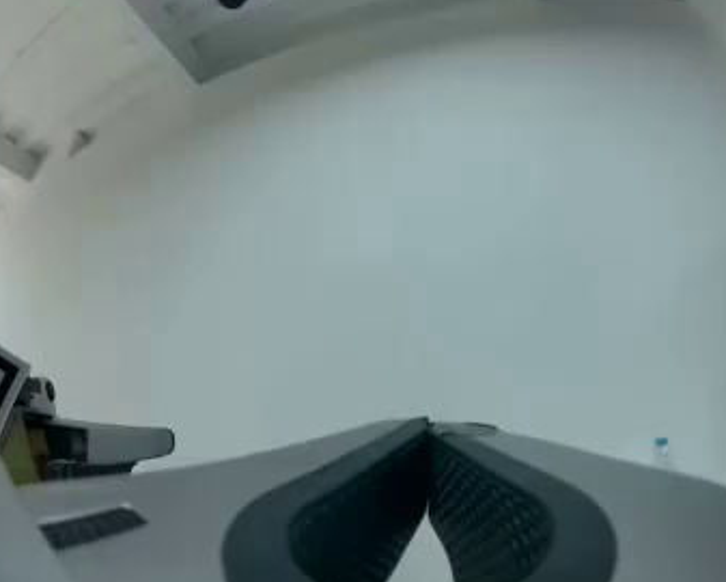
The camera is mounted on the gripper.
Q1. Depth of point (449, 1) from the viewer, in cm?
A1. Approximately 120.7 cm.

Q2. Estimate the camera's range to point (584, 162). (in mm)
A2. The camera is 839 mm from point (584, 162).

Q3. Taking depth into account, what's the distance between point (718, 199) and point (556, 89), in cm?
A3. I get 72.0 cm.

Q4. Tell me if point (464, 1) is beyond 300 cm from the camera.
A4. no

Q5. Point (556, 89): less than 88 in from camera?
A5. yes

